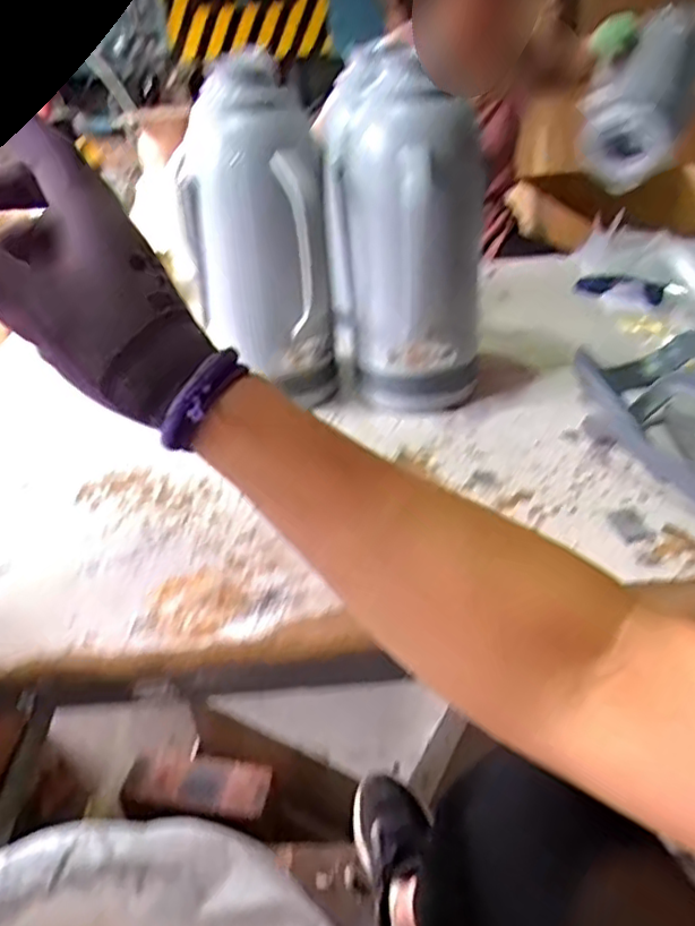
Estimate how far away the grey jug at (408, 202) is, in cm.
79.8
